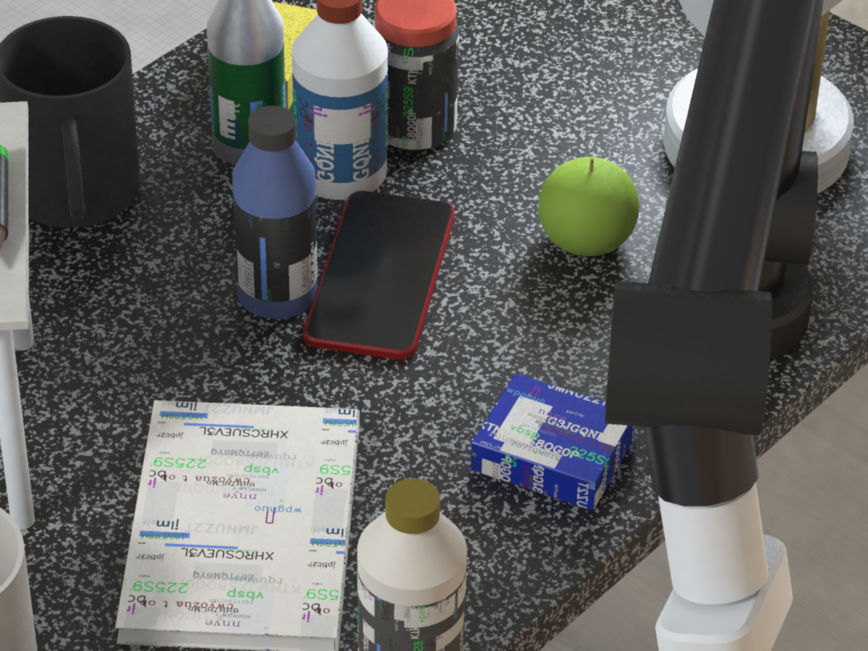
Question: Guess how far the bottle at column 341, row 99 is from the lens.
Answer: roughly 1.86 m

Question: what is distance of the spot at pixel column 137, row 186 to the camera
Answer: roughly 1.92 m

Question: What's the z-distance of the phone at column 380, row 275 from the camera?
Answer: roughly 1.85 m

Question: The spot at pixel column 301, row 584 vs the spot at pixel column 628, row 116, which is nearer the lens?
Answer: the spot at pixel column 301, row 584

Question: Checking: how far is the mug at column 75, row 128 from my camera right now?
Answer: roughly 1.82 m

Question: Who's closer to the camera, the spot at pixel column 860, row 375 or the spot at pixel column 747, row 271?
Answer: the spot at pixel column 747, row 271

